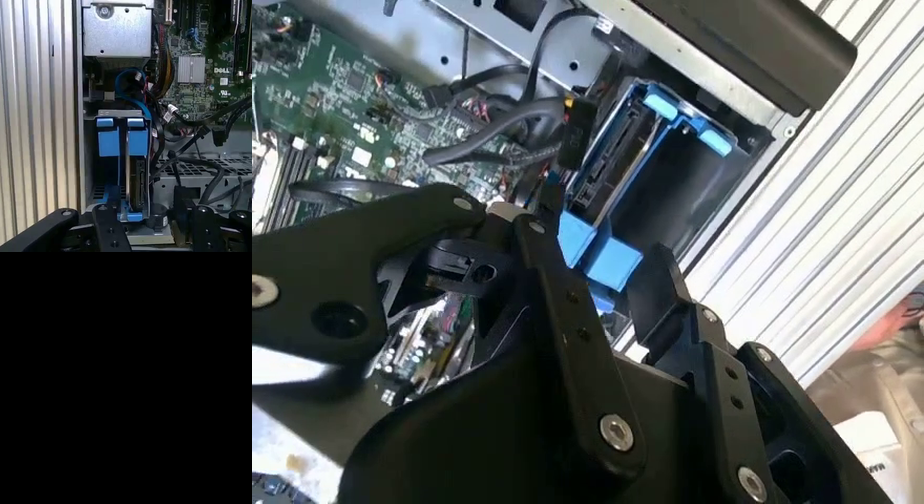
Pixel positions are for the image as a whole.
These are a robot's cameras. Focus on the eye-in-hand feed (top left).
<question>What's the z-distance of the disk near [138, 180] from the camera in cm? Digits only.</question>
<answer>22.6</answer>
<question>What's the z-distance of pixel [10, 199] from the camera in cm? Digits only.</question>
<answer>37.4</answer>
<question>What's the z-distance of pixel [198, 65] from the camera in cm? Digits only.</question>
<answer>33.4</answer>
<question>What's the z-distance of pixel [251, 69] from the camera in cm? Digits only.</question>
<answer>33.3</answer>
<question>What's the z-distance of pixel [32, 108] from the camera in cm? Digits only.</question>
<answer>35.6</answer>
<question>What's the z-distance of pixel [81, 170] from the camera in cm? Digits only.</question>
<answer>20.1</answer>
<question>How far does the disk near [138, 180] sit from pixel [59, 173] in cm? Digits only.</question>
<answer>19.9</answer>
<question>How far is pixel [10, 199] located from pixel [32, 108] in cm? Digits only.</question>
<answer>17.0</answer>
